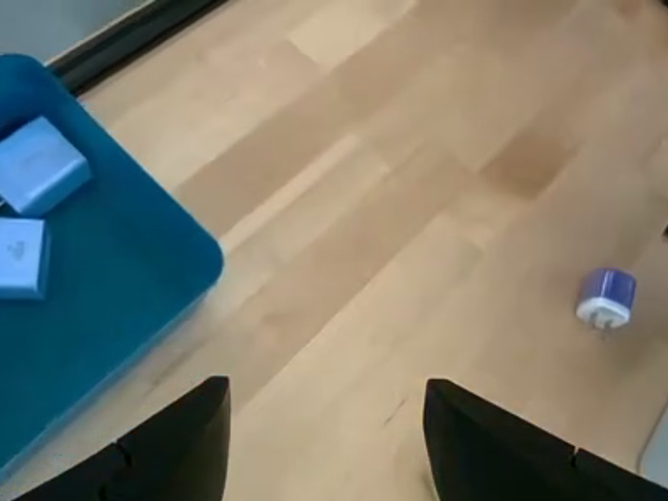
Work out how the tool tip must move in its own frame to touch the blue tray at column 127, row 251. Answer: Left 0.110 m, down 0.034 m, forward 0.258 m.
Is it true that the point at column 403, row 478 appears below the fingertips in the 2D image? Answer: Yes.
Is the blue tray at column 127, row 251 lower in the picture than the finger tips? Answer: No.
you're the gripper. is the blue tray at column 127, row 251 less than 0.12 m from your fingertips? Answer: No.
